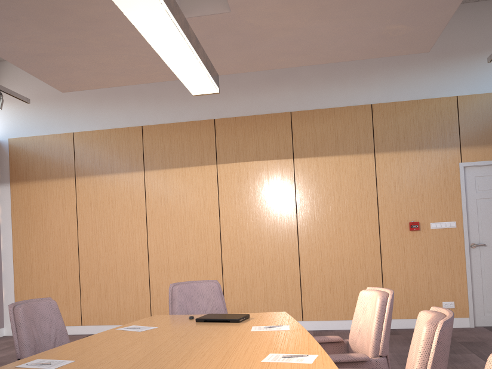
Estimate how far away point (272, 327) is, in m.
3.28
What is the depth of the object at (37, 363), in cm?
256.0
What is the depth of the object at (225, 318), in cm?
369.6
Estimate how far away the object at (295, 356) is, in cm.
244.9
